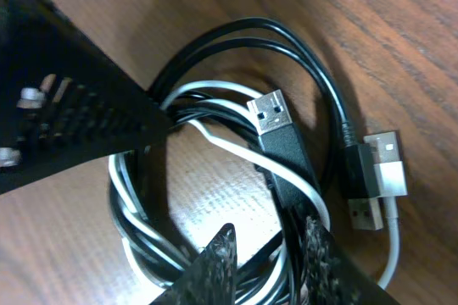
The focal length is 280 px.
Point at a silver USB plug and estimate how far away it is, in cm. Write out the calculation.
Position in the image: (268, 108)
Edges: (263, 96), (275, 128)
Apparent span = √((275 − 263)² + (128 − 96)²) = 34 px
True span ≈ 1.4 cm
Distance from the camera = focal length × true span ÷ apparent span = 280 × 1.4 ÷ 34 = 11.5 cm
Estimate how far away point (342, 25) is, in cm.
12.4
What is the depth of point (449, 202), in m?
0.106
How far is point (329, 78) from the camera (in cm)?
11.6
